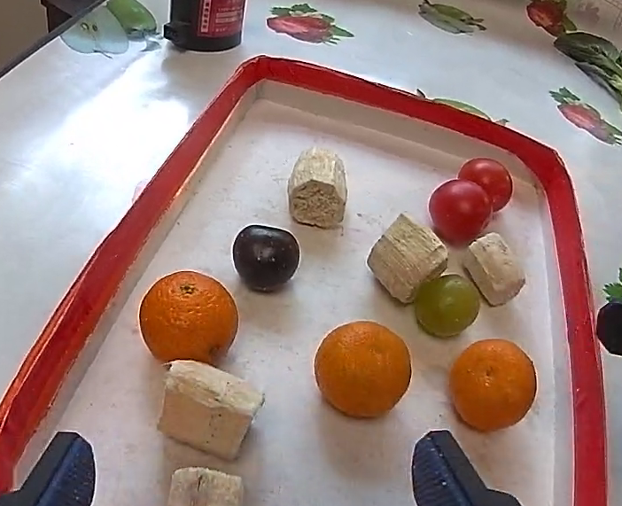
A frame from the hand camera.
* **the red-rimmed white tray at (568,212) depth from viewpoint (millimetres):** 287
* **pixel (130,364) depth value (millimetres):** 195
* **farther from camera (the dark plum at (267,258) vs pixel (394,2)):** pixel (394,2)
